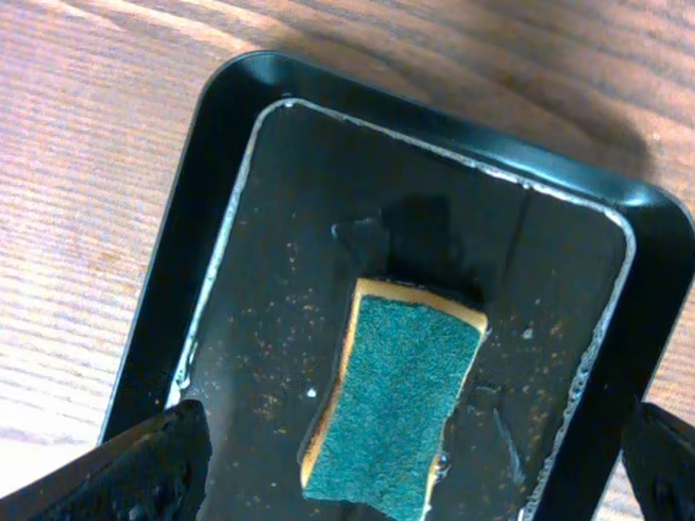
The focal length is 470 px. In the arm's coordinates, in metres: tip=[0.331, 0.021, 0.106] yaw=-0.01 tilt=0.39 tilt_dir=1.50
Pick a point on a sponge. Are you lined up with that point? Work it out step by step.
Sponge: pixel (391, 398)
Going straight down, the gripper lands at: (407, 333)
Error right in the picture ≈ -0.007 m
Error up in the picture ≈ -0.027 m
Picture right, in the arm's axes = (cos(yaw), sin(yaw)) = (cos(-0.01), sin(-0.01)) = (1.000, -0.010)
Picture up, in the arm's axes = (-sin(yaw), cos(yaw)) = (0.010, 1.000)
Move = error right * picture right + error up * picture up = -0.007 * (1.000, -0.010) + (-0.027) * (0.010, 1.000) = (-0.007, -0.027) m
Goal = tip + move = (0.331, 0.021) + (-0.007, -0.027) = (0.324, -0.006) m
Distance to move = sqrt((-0.007)^2 + (-0.027)^2) = 0.028 m
Lined up (within 0.02 m)? 0.028 >= 0.02, so no
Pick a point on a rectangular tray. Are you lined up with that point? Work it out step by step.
Rectangular tray: pixel (241, 217)
Going straight down, the gripper lands at: (407, 333)
Error right in the picture ≈ -0.073 m
Error up in the picture ≈ 0.044 m
Picture right, in the arm's axes = (cos(yaw), sin(yaw)) = (cos(-0.01), sin(-0.01)) = (1.000, -0.010)
Picture up, in the arm's axes = (-sin(yaw), cos(yaw)) = (0.010, 1.000)
Move = error right * picture right + error up * picture up = -0.073 * (1.000, -0.010) + 0.044 * (0.010, 1.000) = (-0.073, 0.045) m
Goal = tip + move = (0.331, 0.021) + (-0.073, 0.045) = (0.258, 0.066) m
Distance to move = sqrt((-0.073)^2 + 0.045^2) = 0.086 m
Lined up (within 0.02 m)? 0.086 >= 0.02, so no
